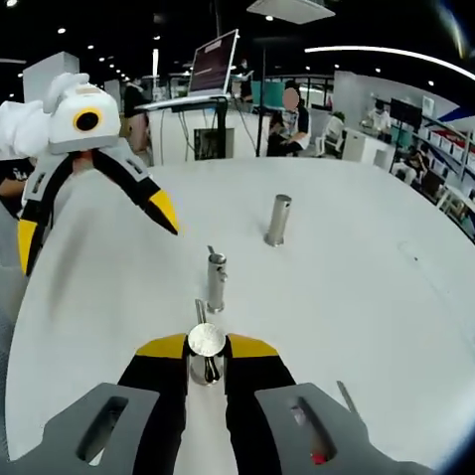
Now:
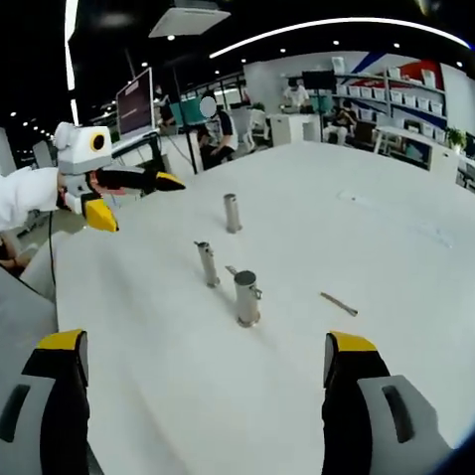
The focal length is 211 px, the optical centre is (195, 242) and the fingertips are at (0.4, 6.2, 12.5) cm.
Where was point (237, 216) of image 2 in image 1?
[283, 226]
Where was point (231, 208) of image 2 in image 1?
[280, 213]
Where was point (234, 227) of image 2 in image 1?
[274, 238]
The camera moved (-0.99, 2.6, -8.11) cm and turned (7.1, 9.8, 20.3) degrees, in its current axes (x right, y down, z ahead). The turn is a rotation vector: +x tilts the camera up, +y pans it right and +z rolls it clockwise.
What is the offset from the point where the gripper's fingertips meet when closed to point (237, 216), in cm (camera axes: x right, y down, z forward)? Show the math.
Same point in image 1: (283, 226)
Lens distortion: too large to triangulate
Estimated depth ≈ 34.1 cm
Right of the camera = (x − centre x) × depth ÷ focal length = (237 − 195) × 34.1 ÷ 211 = 6.8 cm
Down from the camera = (y − centre y) × depth ÷ focal length = (216 − 242) × 34.1 ÷ 211 = -4.2 cm
Offset = (right, down, depth) − fingertips = (6.8, -4.2, 34.1) − (0.4, 6.2, 12.5) = (6.4, -10.4, 21.6) cm
Between the fingers? no
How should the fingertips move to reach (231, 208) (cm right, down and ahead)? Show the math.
Same point in image 1: (280, 213)
Lens distortion: too large to triangulate
Estimated depth ≈ 32.9 cm
Right of the camera = (x − centre x) × depth ÷ focal length = (231 − 195) × 32.9 ÷ 211 = 5.6 cm
Down from the camera = (y − centre y) × depth ÷ focal length = (208 − 242) × 32.9 ÷ 211 = -5.3 cm
Offset = (right, down, depth) − fingertips = (5.6, -5.3, 32.9) − (0.4, 6.2, 12.5) = (5.2, -11.5, 20.4) cm
Between the fingers? no
